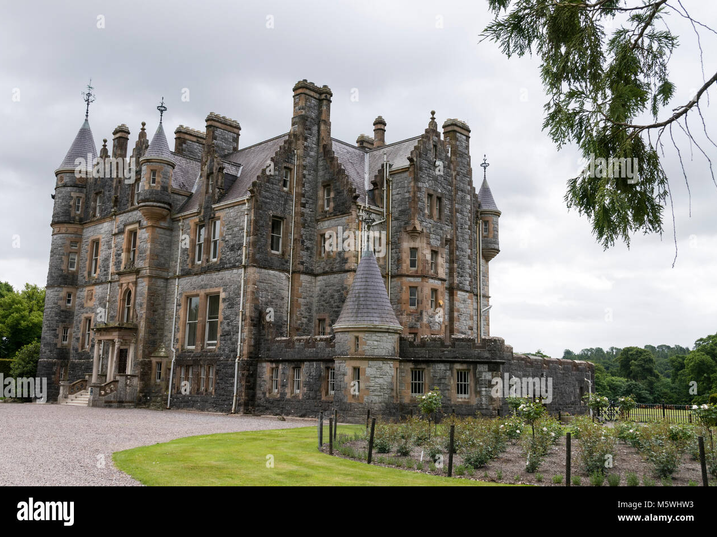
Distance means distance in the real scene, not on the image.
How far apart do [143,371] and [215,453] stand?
20481 millimetres

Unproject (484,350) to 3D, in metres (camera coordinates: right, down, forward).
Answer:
(5.23, 3.40, 25.75)

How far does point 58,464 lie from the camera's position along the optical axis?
12.8 metres

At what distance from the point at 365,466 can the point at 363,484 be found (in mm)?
2749

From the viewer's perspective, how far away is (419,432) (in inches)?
673

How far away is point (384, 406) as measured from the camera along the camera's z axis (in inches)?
962

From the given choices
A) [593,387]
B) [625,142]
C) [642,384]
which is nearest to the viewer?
[625,142]

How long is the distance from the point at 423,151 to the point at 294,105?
7.58 m

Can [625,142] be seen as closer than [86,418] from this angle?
Yes

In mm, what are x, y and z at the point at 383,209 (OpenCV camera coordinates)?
(1318, -3079, 32163)

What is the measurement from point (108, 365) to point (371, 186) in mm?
18023

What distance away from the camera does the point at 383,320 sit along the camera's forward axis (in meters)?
25.1

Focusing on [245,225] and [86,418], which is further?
[245,225]

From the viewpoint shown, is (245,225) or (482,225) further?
(482,225)

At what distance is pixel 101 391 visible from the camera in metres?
33.3

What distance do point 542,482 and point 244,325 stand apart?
65.7 ft

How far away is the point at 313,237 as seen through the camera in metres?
32.9

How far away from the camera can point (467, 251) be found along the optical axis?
3466 cm

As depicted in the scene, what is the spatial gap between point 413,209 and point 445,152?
4.45 metres

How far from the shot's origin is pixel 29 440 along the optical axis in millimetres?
16970

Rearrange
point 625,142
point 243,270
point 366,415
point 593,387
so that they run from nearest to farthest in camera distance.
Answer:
point 625,142, point 366,415, point 243,270, point 593,387

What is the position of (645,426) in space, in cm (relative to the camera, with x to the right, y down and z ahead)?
(819, 453, 1773)
